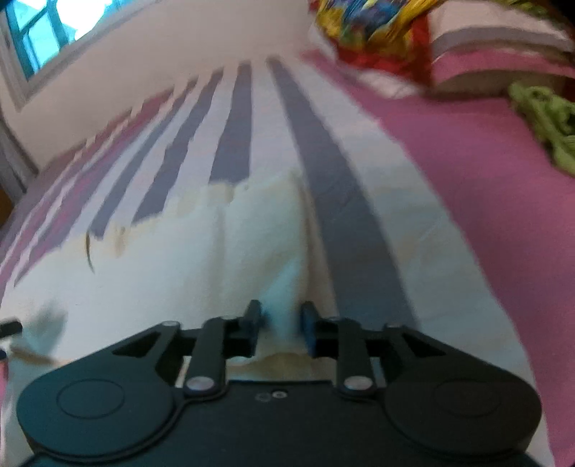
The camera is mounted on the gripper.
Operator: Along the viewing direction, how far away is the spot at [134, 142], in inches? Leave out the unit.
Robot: 20.4
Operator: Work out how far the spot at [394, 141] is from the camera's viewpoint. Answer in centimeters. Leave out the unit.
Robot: 26.7
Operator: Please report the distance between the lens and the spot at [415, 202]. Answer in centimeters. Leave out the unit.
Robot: 20.2
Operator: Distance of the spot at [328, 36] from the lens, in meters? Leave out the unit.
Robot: 0.439
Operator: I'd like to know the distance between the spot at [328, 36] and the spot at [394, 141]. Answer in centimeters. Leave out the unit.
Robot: 37.4
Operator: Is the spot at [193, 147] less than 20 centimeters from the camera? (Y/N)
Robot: N
